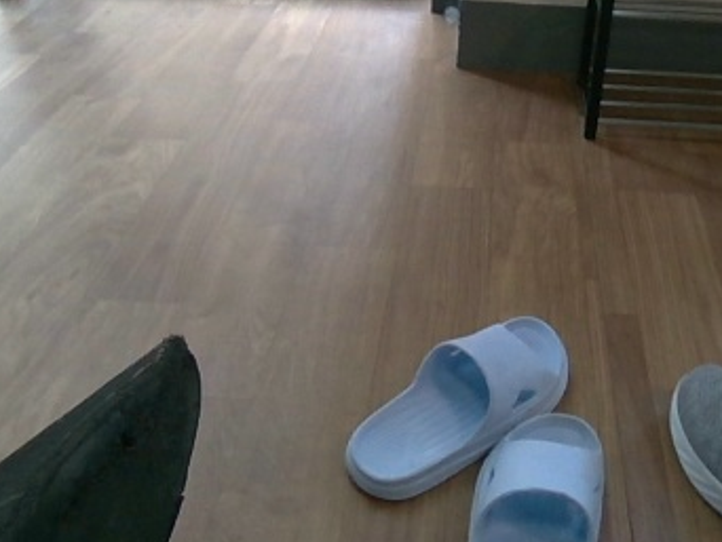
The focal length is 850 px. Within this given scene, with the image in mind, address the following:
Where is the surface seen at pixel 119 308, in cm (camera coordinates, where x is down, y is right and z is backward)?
(3.7, -24.5, -89.9)

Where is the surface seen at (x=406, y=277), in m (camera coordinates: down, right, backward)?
(0.006, 0.050, -0.909)

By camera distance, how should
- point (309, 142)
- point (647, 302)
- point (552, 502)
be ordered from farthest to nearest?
point (309, 142), point (647, 302), point (552, 502)

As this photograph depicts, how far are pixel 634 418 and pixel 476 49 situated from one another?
2.539 ft

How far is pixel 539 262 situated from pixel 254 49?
75.3cm

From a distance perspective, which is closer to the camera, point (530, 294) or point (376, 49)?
point (530, 294)

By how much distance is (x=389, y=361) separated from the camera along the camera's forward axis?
80.8 cm

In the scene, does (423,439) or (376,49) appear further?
(376,49)

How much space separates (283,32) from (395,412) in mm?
967

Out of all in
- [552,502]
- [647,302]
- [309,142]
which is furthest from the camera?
[309,142]

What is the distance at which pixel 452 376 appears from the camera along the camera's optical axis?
742 mm

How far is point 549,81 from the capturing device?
128.8 cm

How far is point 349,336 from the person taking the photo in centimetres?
83.9

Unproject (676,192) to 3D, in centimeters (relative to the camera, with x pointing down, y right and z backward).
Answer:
(-9.5, 39.1, -100.3)

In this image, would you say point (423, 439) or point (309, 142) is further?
point (309, 142)

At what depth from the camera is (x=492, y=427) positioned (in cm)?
70.4

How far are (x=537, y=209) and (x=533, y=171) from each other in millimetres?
93

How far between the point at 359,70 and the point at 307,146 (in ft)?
0.870

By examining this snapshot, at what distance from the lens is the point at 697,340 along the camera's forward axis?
0.794 metres

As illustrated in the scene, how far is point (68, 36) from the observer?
60.69 inches

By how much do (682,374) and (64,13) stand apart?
54.17 inches

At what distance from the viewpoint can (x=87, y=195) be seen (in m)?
1.090

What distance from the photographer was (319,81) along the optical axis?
4.358 feet
